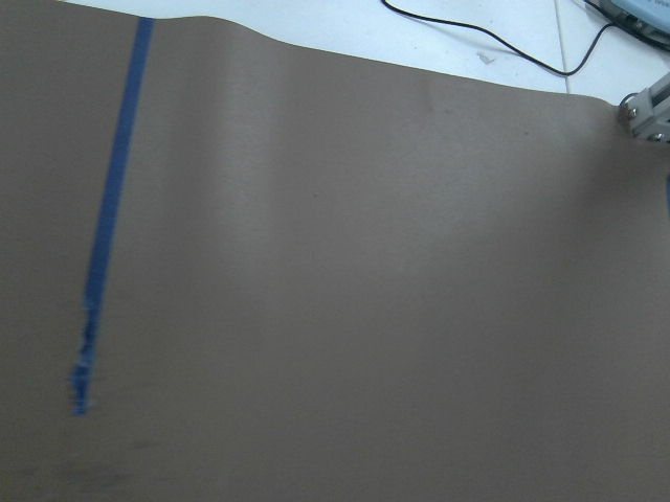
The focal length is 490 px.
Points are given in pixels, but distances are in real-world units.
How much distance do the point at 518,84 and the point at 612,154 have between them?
145 mm

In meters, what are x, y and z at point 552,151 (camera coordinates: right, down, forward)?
(0.171, -0.081, 0.384)

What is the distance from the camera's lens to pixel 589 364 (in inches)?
12.91

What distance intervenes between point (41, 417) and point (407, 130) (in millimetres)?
287

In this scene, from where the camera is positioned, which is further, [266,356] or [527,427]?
[527,427]

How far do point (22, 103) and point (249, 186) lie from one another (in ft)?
0.470

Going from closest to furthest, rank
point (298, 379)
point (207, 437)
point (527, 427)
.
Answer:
point (207, 437) < point (298, 379) < point (527, 427)

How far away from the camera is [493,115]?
0.381m

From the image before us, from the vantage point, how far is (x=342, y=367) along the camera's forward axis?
0.938 ft

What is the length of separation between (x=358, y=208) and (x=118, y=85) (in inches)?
6.82

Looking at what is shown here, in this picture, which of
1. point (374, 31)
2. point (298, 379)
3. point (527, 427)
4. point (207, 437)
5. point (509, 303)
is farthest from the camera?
point (374, 31)

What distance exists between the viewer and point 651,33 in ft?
1.921

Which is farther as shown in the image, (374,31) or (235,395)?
(374,31)

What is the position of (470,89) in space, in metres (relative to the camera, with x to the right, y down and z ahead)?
(0.107, -0.130, 0.385)

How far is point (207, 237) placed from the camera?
289 mm

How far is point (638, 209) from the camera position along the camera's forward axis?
1.267 feet

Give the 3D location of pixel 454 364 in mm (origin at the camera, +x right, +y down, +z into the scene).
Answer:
(74, 69, 303)

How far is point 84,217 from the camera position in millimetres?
279

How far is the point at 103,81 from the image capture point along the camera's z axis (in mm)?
310

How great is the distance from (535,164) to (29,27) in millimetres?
364

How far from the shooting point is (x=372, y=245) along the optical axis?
316 mm

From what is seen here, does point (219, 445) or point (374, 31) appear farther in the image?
point (374, 31)

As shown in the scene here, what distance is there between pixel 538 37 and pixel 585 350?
0.374 meters
